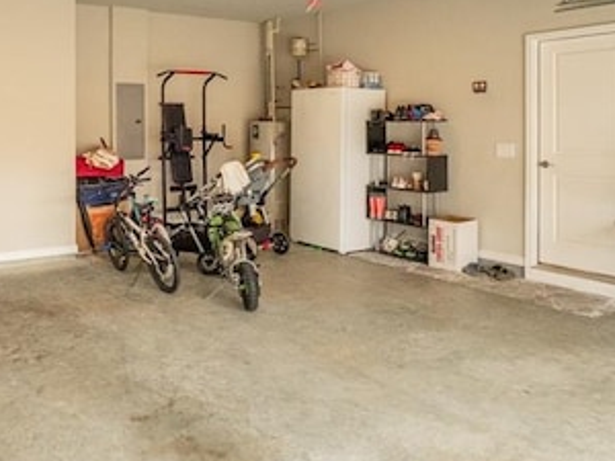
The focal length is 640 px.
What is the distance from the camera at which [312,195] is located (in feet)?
24.0

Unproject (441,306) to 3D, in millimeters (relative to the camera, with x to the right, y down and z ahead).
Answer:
(981, 568, 5191)

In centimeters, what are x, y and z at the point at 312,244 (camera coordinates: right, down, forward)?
(2, 15, 738)

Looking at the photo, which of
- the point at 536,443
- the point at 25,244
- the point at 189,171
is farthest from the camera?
the point at 189,171

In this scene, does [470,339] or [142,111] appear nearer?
[470,339]

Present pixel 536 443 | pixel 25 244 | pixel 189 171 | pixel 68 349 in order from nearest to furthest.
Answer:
pixel 536 443
pixel 68 349
pixel 25 244
pixel 189 171

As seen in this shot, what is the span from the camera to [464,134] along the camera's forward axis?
664 cm

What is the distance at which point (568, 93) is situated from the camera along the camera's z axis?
5879 mm

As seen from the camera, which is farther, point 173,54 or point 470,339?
point 173,54

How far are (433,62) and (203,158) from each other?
116 inches

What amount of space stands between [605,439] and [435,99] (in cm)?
429

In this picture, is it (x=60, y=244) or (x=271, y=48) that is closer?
(x=60, y=244)

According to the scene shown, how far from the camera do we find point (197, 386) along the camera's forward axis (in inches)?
132

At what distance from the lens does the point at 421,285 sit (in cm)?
582

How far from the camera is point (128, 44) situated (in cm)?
715

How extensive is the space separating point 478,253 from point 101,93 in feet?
14.5

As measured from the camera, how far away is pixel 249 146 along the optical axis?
852cm

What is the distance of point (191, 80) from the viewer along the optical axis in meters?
7.94

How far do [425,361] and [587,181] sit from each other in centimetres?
275

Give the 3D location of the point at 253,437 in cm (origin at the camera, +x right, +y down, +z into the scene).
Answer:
(-25, 90, 285)

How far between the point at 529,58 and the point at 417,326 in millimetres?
2842

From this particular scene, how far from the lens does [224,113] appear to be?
8.32 metres

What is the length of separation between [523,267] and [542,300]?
821mm
